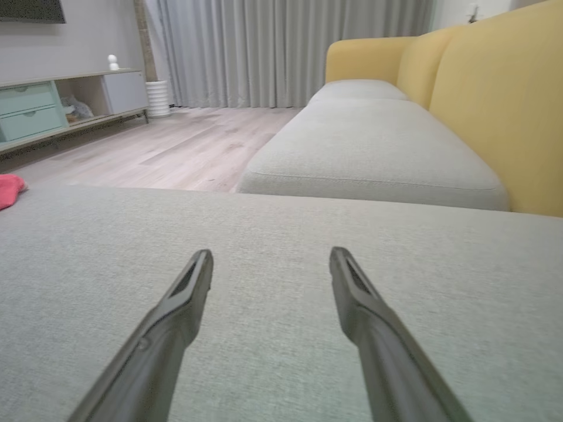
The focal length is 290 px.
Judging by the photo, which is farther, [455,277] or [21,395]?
[455,277]

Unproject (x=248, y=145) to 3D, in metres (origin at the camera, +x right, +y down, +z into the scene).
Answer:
(-0.242, -0.474, 2.128)

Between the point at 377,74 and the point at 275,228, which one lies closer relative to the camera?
the point at 275,228

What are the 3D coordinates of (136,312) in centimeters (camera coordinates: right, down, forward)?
(-11.3, 7.9, 21.4)

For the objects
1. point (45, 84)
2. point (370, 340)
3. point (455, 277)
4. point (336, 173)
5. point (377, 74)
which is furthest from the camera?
point (377, 74)

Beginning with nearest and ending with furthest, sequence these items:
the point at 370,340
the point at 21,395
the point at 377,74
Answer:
the point at 370,340
the point at 21,395
the point at 377,74

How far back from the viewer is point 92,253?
0.931 ft

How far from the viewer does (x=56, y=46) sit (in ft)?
7.431

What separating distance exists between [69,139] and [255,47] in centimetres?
222.5

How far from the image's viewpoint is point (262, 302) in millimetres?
221

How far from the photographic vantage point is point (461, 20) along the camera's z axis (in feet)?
6.720

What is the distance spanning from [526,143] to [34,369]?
0.807 metres

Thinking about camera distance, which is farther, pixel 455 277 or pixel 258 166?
pixel 258 166

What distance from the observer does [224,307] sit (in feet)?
0.713

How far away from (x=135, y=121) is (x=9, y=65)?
1203 millimetres

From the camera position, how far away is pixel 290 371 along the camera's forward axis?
0.174 metres

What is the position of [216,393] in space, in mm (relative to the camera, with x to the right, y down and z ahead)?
(-39, 109, 162)

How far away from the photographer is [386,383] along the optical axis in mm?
62

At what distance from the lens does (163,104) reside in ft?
10.531

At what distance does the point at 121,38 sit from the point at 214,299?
3.606 m

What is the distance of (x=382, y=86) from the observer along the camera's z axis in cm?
209.1

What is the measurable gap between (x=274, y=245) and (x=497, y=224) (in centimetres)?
27.4

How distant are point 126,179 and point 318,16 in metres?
2.772
